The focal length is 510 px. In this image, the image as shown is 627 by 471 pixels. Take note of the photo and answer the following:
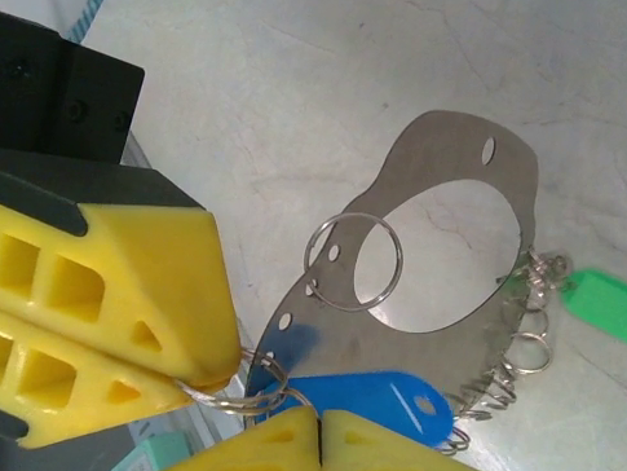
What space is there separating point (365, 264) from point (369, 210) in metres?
0.03

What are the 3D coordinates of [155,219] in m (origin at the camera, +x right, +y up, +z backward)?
(-0.029, 0.003, -0.095)

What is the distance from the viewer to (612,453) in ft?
0.70

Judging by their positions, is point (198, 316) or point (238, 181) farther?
point (238, 181)

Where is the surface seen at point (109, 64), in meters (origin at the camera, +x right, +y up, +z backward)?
(-0.056, 0.047, -0.140)

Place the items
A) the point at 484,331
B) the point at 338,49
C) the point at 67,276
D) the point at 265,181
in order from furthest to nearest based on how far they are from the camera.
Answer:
the point at 265,181, the point at 338,49, the point at 484,331, the point at 67,276

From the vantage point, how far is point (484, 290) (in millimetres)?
257

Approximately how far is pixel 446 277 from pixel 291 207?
4.71 inches

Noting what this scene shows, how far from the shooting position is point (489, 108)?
26.8 centimetres

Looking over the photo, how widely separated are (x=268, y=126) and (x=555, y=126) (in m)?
0.19

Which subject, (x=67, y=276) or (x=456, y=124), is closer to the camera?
(x=67, y=276)

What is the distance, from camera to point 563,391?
22.9cm

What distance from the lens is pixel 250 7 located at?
1.298 ft

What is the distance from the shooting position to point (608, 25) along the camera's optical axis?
0.24 metres

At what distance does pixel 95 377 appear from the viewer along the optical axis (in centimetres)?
9.3

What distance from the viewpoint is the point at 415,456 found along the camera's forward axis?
71mm

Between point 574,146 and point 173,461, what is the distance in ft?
1.05

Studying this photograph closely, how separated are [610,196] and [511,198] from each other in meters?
0.04

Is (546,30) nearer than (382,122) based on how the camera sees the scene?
Yes

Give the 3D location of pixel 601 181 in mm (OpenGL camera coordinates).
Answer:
(132, 24, -231)

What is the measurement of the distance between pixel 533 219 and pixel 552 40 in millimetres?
90

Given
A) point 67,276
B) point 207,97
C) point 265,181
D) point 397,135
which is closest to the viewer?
point 67,276

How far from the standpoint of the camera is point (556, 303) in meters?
0.24
